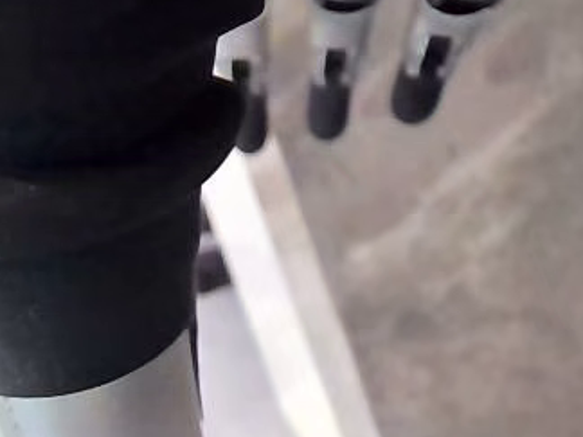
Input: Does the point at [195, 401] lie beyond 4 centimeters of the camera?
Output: yes
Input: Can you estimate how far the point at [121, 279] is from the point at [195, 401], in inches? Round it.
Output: 1
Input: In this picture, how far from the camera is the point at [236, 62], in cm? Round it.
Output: 14
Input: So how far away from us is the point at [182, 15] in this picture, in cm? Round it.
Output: 5
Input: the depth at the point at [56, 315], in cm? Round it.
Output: 6
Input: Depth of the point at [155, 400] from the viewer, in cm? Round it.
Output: 7
